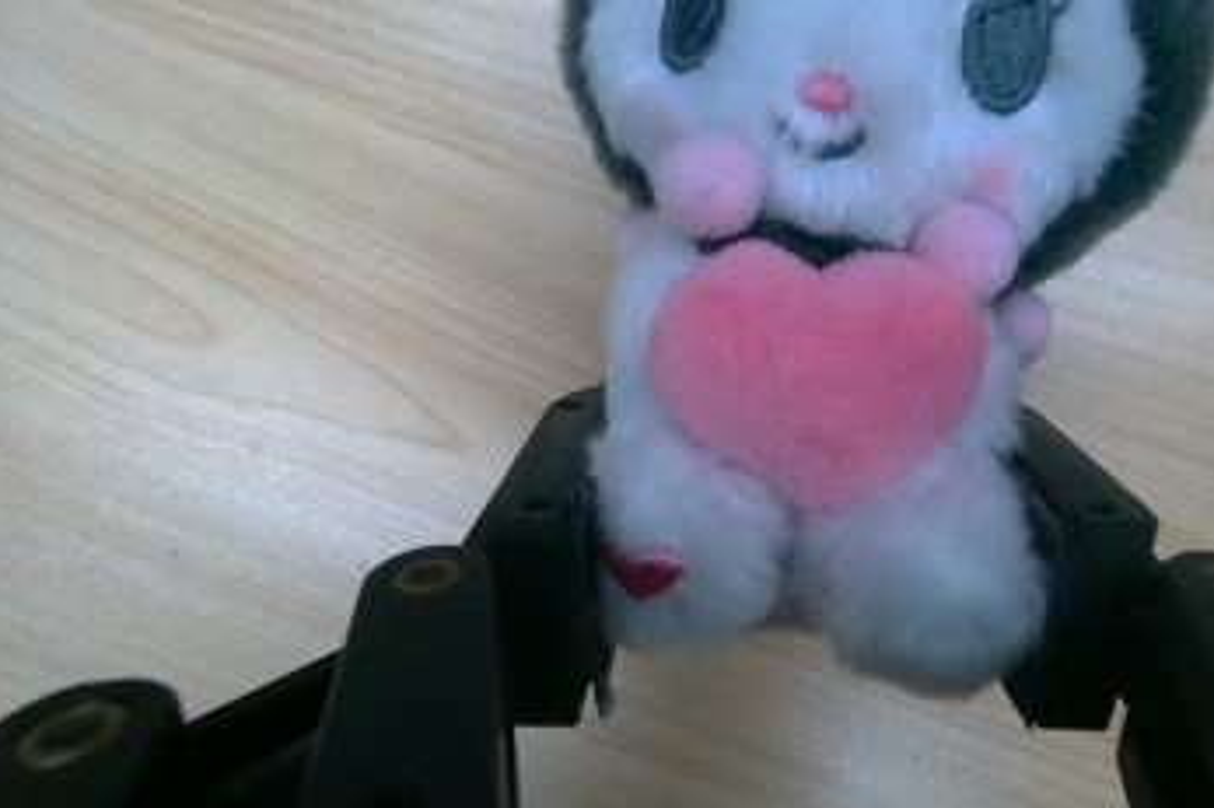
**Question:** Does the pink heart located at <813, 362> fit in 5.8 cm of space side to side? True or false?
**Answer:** true

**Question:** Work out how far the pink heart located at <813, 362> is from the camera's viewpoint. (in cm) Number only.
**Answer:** 5.7

